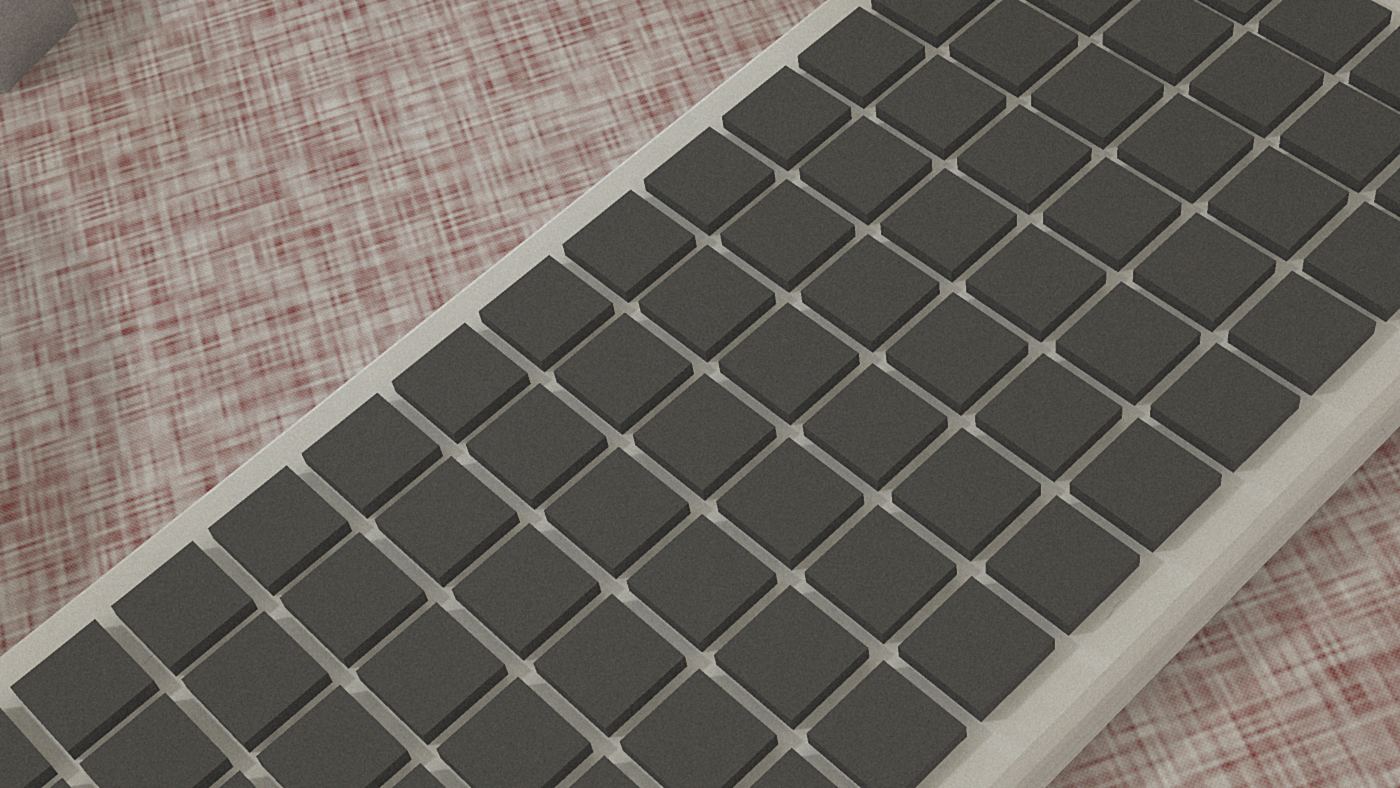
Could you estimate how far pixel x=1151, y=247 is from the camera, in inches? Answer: around 14.2 inches
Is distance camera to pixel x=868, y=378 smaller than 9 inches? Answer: no
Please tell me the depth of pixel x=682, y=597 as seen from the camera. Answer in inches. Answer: around 13.0 inches
